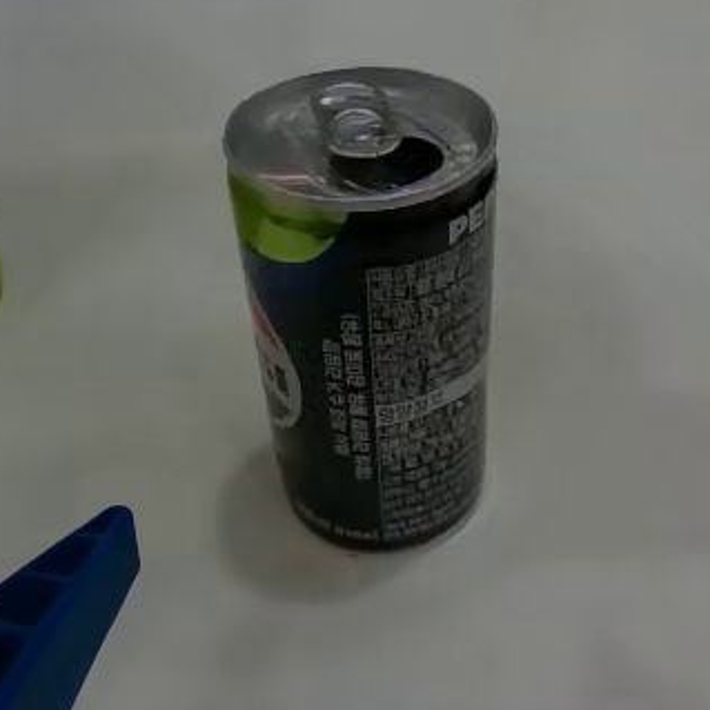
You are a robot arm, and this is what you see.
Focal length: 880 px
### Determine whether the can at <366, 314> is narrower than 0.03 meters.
no

